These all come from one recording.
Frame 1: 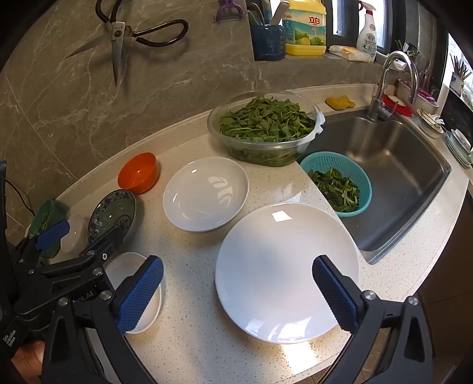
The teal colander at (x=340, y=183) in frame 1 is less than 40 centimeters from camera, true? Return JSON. {"result": false}
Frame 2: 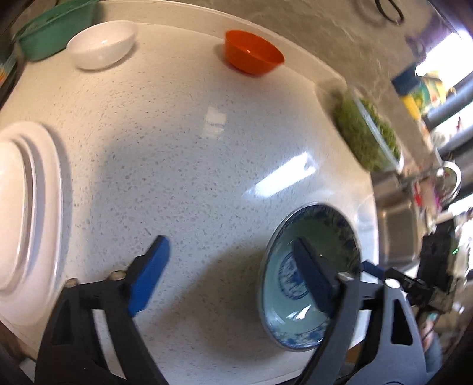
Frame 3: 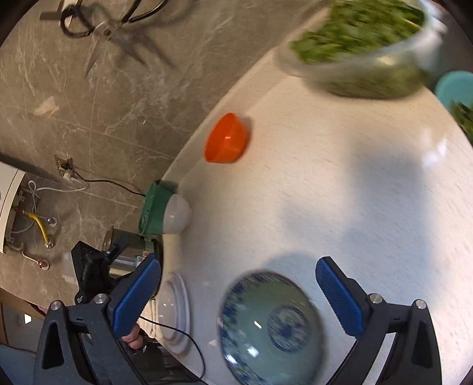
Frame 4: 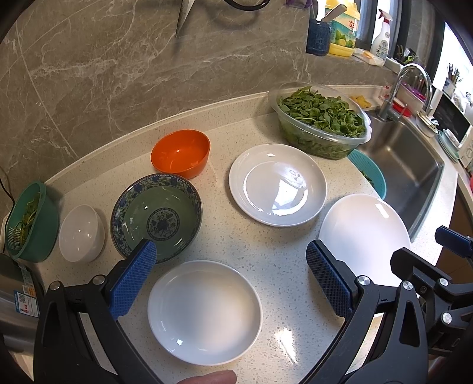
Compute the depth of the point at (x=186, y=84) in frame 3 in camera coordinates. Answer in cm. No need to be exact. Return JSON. {"result_cm": 34}
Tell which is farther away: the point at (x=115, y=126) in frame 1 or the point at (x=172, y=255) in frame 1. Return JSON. {"result": "point at (x=115, y=126) in frame 1"}
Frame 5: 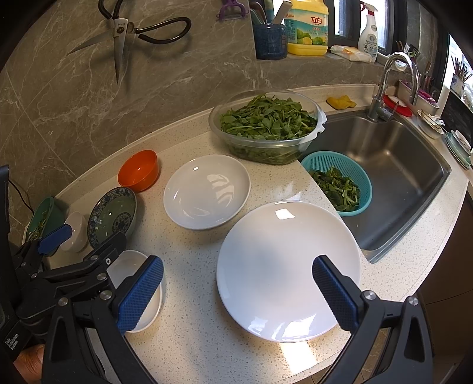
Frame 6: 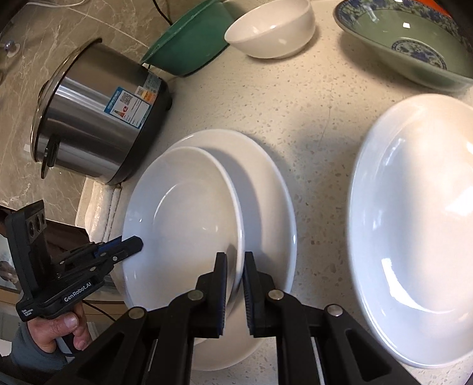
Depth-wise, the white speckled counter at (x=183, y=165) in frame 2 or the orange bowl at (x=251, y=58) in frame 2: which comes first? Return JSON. {"result": "white speckled counter"}
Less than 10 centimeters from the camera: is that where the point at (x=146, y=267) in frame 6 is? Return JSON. {"result": false}
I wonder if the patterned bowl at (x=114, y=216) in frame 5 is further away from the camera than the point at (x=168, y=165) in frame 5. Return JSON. {"result": false}
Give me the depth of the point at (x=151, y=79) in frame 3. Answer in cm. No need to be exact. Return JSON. {"result_cm": 32}
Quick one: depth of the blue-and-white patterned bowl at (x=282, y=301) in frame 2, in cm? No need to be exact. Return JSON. {"result_cm": 14}
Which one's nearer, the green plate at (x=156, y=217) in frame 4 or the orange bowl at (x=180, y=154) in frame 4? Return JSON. {"result": "green plate"}
